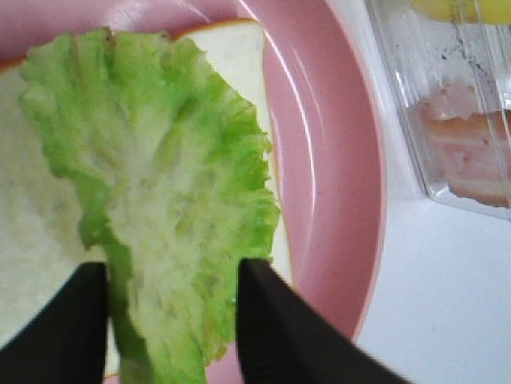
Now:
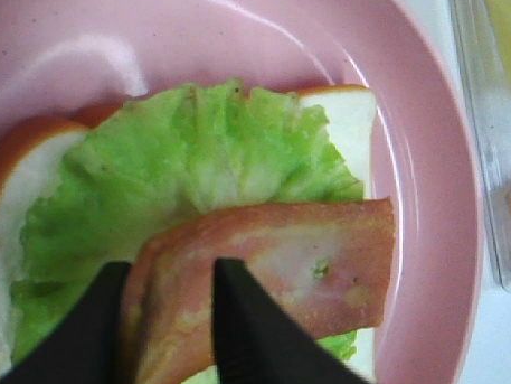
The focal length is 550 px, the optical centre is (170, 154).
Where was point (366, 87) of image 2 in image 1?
[253, 20]
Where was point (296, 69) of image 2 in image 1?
[187, 10]
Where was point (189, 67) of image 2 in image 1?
[77, 19]
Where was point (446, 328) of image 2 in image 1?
[361, 238]
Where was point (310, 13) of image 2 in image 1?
out of view
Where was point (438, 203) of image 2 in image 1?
[342, 123]
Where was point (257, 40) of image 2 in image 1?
out of view
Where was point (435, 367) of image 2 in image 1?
[353, 275]
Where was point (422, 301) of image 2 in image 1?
[337, 216]
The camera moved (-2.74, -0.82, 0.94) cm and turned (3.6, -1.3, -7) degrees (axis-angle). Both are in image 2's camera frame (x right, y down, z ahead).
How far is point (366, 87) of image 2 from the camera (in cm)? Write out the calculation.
In image 1: (253, 20)
Lens distortion: small
Corrected for the turn = (253, 20) rotated by (-3.6, 1.3, 7) degrees = (278, 67)
Shift in x = 278 − 366 = -88 px
Pixels from centre = 278 − 170 = 108 px
Depth = (focal length × move right − pixels from centre × move ahead) ÷ shift = (550 × (-2.74) − 108 × 0.94) ÷ (-88) = (-1507 − 101.52) ÷ (-88) = -1608.52 ÷ (-88) = 18.3 cm
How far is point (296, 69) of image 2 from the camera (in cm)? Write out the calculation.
In image 1: (187, 10)
Lens distortion: small
Corrected for the turn = (187, 10) rotated by (-3.6, 1.3, 7) degrees = (214, 50)
Shift in x = 214 − 296 = -82 px
Pixels from centre = 214 − 170 = 44 px
Depth = (focal length × move right − pixels from centre × move ahead) ÷ shift = (550 × (-2.74) − 44 × 0.94) ÷ (-82) = (-1507 − 41.36) ÷ (-82) = -1548.36 ÷ (-82) = 18.9 cm
